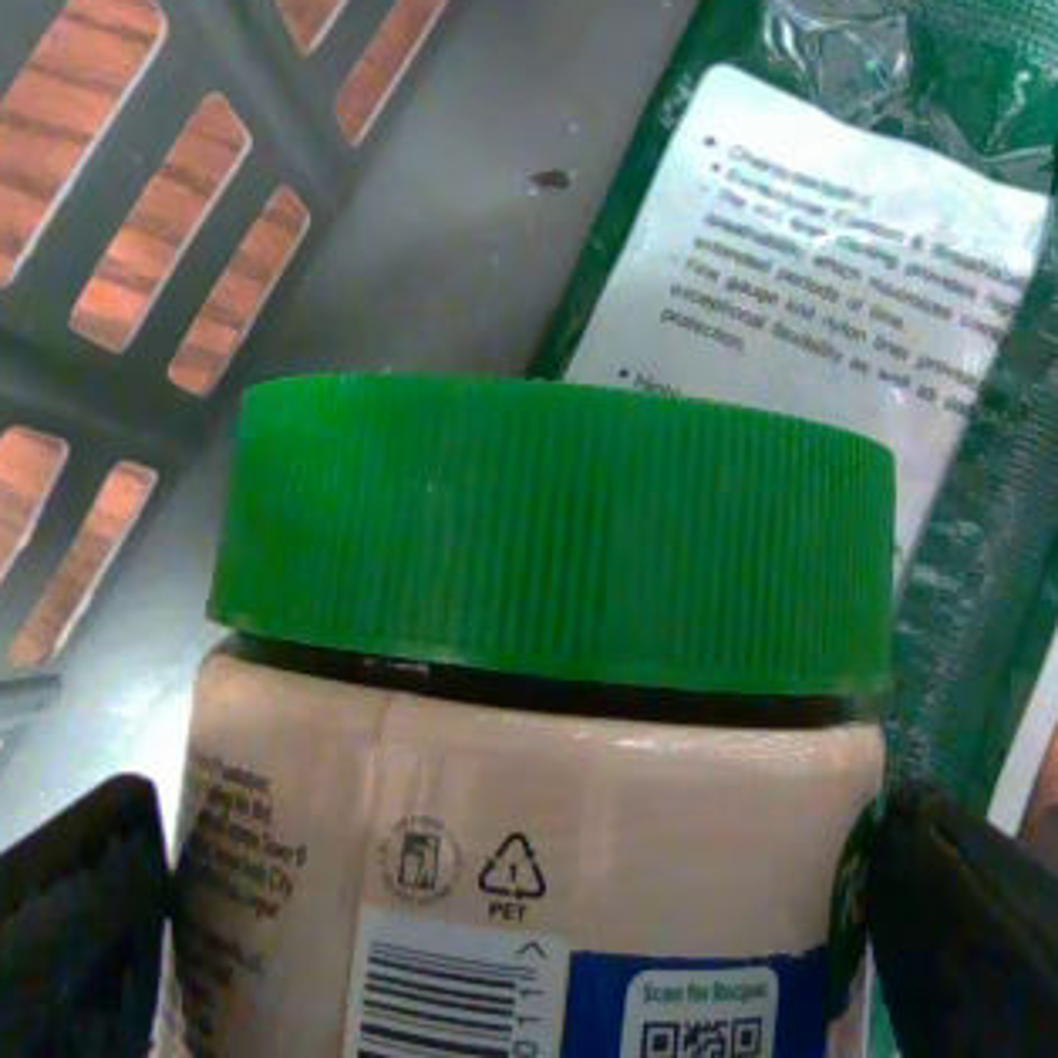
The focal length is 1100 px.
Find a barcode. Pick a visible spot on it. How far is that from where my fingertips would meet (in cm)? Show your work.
Where the fingertips would meet: at (496, 841), depth ≈ 9.5 cm
Barcode: at (456, 992), depth ≈ 7.2 cm
Ahead = object depth − fingertip depth = 7.2 − 9.5 = -2.3 cm
Right of the fingertips ≈ -0.2 cm
Down from the fingertips ≈ 0.2 cm
Straight-line distance = √(ahead² + right² + down²) = √((-2.3)² + (-0.2)² + 0.2²) = 2.3 cm
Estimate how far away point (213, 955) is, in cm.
8.1
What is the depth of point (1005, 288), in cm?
14.7
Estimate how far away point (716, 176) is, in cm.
15.5
